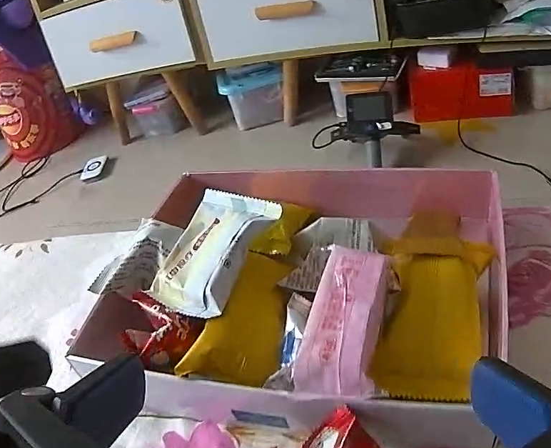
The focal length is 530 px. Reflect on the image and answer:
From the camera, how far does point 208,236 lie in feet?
1.07

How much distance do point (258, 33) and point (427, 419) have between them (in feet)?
3.18

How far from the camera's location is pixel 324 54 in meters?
1.07

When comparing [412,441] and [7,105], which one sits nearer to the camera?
[412,441]

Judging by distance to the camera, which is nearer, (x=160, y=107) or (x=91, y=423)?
(x=91, y=423)

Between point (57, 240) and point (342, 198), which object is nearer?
point (342, 198)

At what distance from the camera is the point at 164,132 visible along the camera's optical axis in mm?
1324

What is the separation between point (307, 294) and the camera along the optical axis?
0.30 m

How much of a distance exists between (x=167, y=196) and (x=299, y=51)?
0.75 meters

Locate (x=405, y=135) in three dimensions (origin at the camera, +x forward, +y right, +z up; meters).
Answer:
(1.087, 0.273, 0.187)

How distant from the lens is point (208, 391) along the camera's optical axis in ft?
0.88

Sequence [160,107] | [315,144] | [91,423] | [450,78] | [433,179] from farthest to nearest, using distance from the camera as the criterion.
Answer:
1. [160,107]
2. [315,144]
3. [450,78]
4. [433,179]
5. [91,423]

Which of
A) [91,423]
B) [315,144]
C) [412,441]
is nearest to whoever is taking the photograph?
[91,423]

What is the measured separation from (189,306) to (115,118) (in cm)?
110.8

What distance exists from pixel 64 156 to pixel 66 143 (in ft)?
0.21

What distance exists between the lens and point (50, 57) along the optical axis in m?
1.26

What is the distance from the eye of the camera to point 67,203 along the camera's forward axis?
47.05 inches

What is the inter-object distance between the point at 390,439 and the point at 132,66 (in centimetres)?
108.4

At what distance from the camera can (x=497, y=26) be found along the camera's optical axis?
941 millimetres

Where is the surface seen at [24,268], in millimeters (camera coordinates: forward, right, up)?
(470, -242, -41)

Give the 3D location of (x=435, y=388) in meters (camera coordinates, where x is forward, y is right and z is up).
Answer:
(0.248, 0.079, -0.082)

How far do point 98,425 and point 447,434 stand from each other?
0.633ft

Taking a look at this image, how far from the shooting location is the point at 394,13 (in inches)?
38.85
